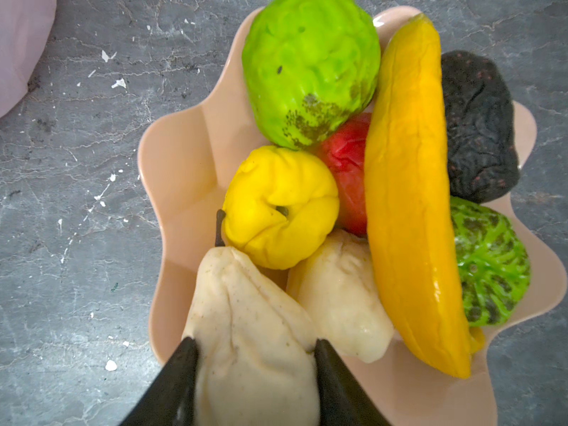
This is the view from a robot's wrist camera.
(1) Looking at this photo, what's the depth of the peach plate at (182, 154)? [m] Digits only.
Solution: 0.132
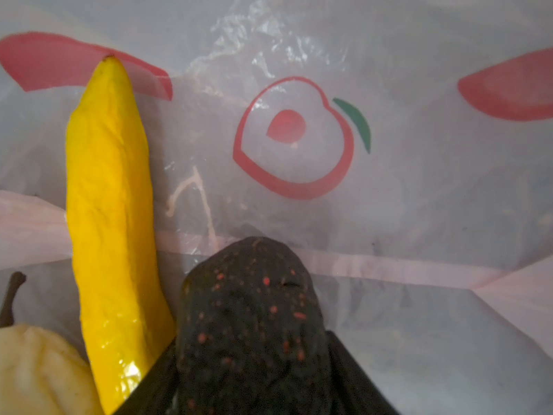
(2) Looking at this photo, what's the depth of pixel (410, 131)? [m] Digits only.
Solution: 0.101
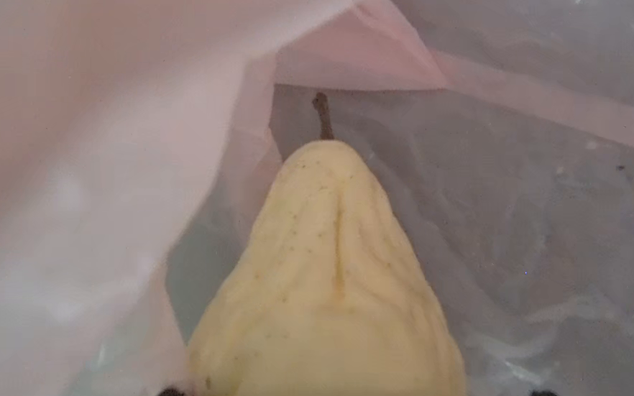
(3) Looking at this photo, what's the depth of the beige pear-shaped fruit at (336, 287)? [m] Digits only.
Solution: 0.089
